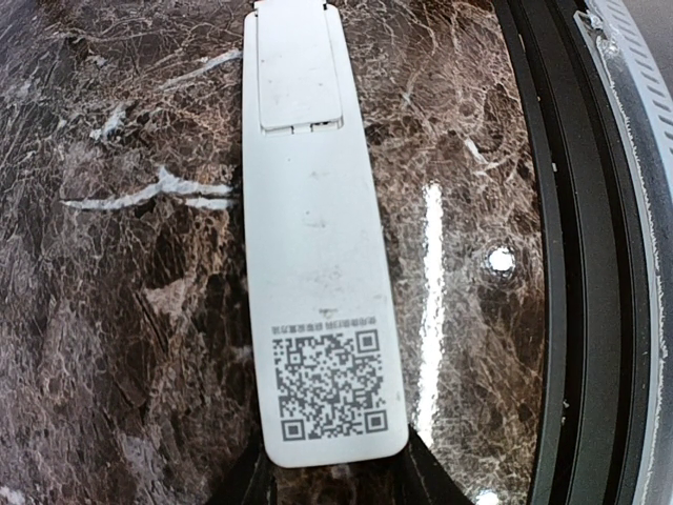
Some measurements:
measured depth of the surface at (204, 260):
4.3 in.
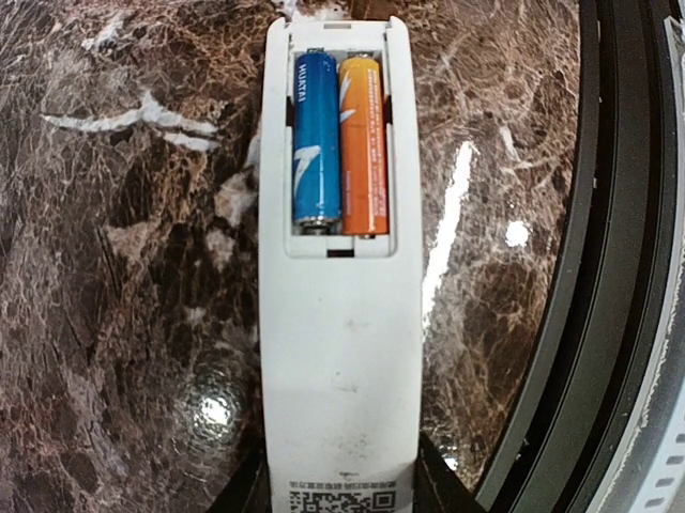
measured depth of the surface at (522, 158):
4.0 in.
